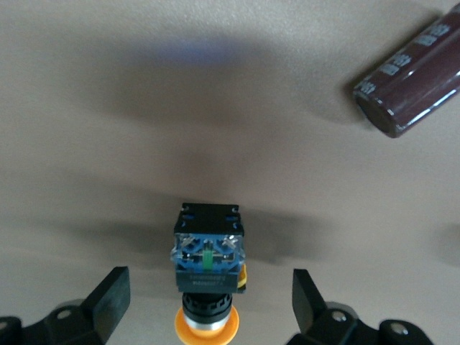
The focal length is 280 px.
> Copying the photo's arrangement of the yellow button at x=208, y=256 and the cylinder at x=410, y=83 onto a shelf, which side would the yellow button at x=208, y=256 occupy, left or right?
left
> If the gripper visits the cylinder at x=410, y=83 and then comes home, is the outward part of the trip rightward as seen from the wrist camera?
yes
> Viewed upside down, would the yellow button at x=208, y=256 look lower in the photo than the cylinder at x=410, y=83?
no
